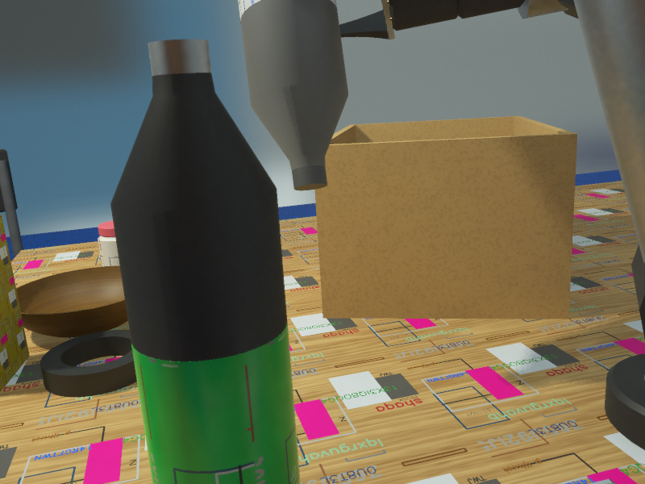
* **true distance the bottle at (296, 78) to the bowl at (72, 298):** 53 cm
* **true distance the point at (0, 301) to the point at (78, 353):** 10 cm
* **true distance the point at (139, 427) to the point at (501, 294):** 44 cm
